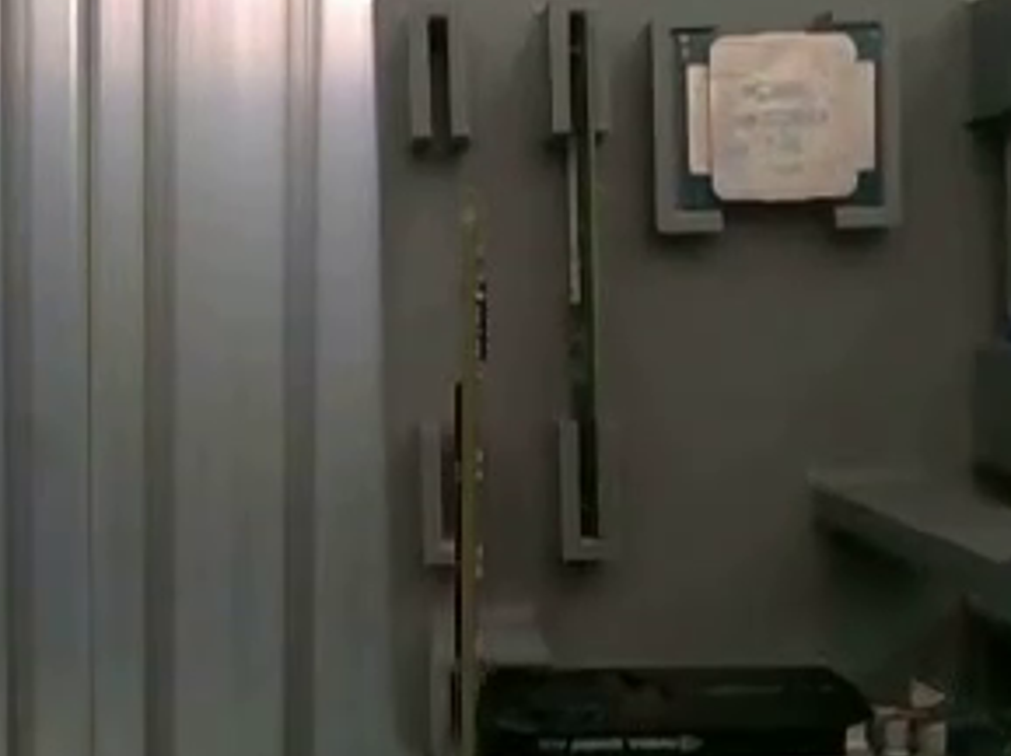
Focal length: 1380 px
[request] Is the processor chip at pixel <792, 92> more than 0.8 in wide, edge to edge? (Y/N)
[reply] Y.
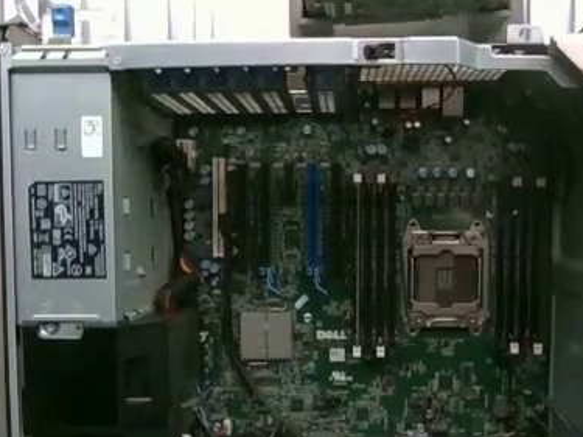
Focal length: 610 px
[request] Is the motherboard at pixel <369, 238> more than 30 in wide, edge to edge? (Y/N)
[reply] N.
